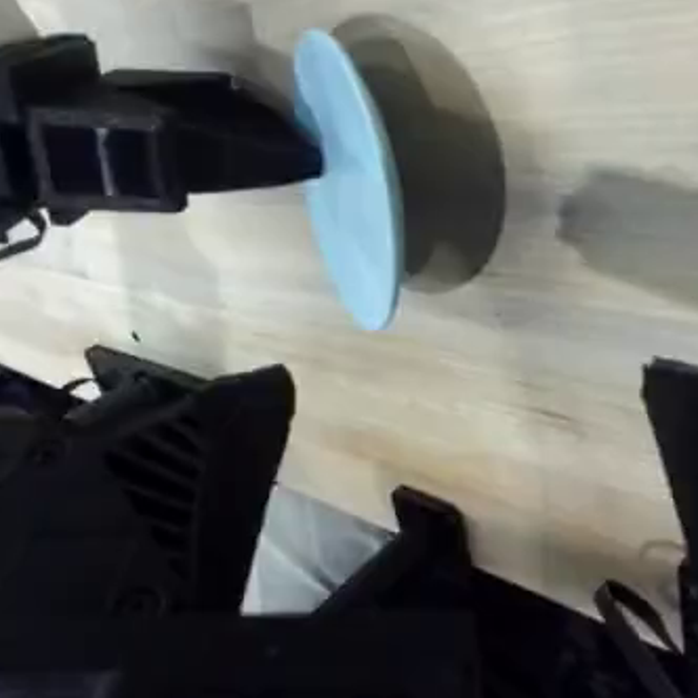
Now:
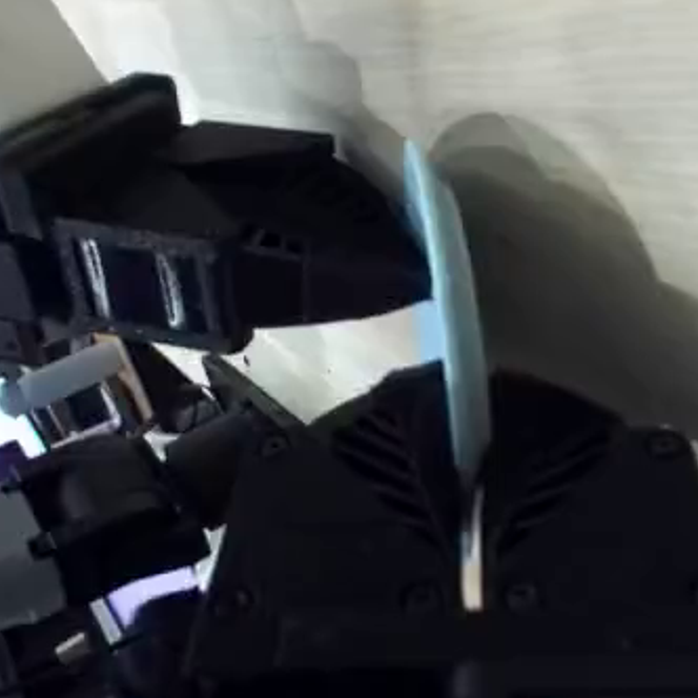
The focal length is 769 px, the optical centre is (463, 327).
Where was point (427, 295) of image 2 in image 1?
[318, 170]
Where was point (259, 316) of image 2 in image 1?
[193, 181]
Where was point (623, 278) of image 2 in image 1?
[458, 115]
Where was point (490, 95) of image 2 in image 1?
[355, 5]
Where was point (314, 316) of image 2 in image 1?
[233, 184]
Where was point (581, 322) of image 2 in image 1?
[433, 162]
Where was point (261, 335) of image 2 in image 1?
[153, 299]
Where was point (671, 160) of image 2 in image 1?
[478, 18]
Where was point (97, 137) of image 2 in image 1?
[49, 58]
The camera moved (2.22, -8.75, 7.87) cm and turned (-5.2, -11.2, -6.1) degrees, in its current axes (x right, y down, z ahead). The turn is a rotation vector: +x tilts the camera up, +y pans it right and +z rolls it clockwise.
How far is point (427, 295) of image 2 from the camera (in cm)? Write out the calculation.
Same point in image 1: (318, 170)
Lens distortion: small
Corrected for the turn = (318, 170) rotated by (5.2, 11.2, 6.1) degrees = (490, 92)
Disparity in y = 92 − 295 = -203 px
Pixels from centre = 92 − 327 = -235 px
Depth = (focal length × move down − pixels from centre × move ahead) / disparity = (769 × (-8.75) − (-235) × 7.87) / (-203) = (-6728.75 − (-1849.45)) / (-203) = -4879.3 / (-203) = 24.0 cm
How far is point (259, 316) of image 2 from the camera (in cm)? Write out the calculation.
Same point in image 1: (193, 181)
Lens distortion: small
Corrected for the turn = (193, 181) rotated by (5.2, 11.2, 6.1) degrees = (369, 96)
Disparity in y = 96 − 316 = -220 px
Pixels from centre = 96 − 327 = -231 px
Depth = (focal length × move down − pixels from centre × move ahead) / disparity = (769 × (-8.75) − (-231) × 7.87) / (-220) = (-6728.75 − (-1817.97)) / (-220) = -4910.78 / (-220) = 22.3 cm
